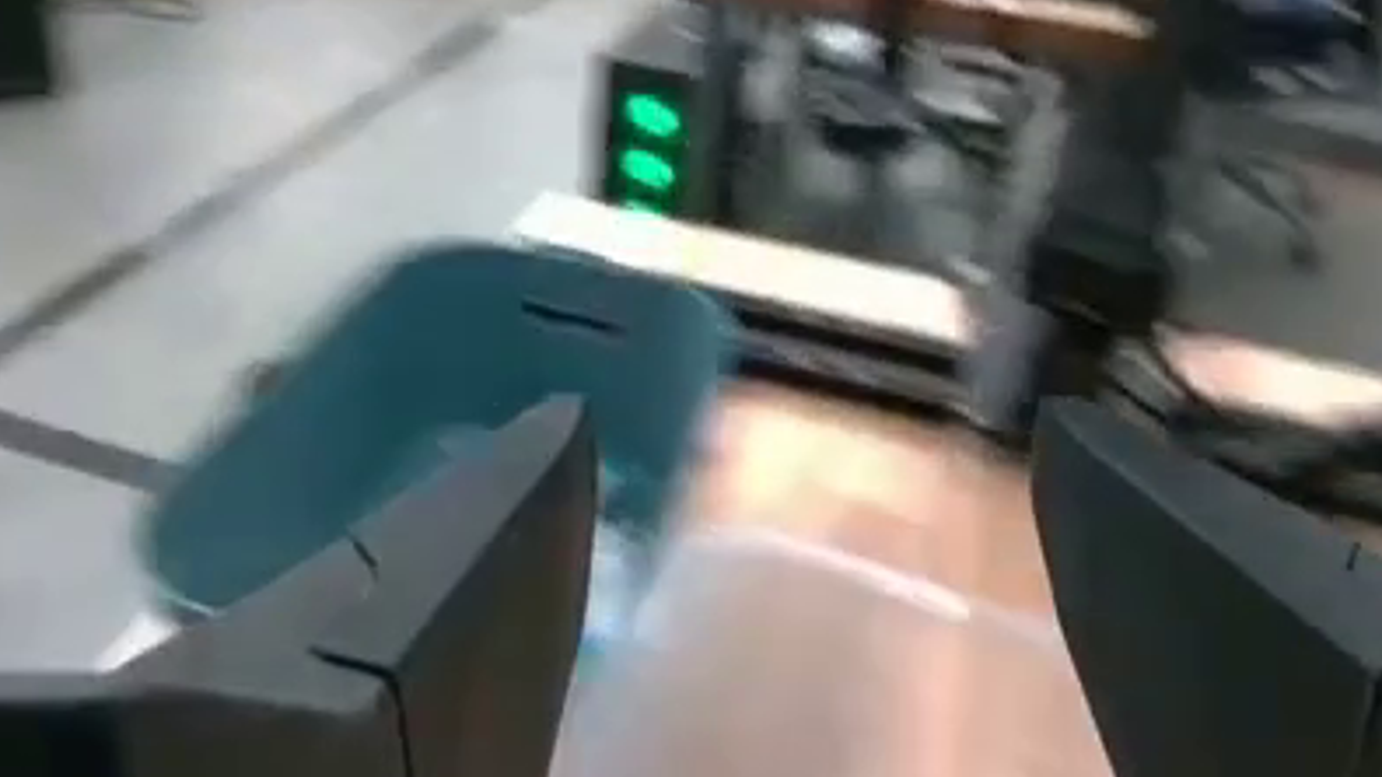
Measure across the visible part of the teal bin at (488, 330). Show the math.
True span ~ 24.3 cm
Edges: (205, 453), (731, 352)
Apparent span = sqrt((731 - 205)**2 + (453 - 352)**2) = 536 px
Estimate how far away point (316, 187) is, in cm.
276.3
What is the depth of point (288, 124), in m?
3.046
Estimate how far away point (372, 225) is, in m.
2.617
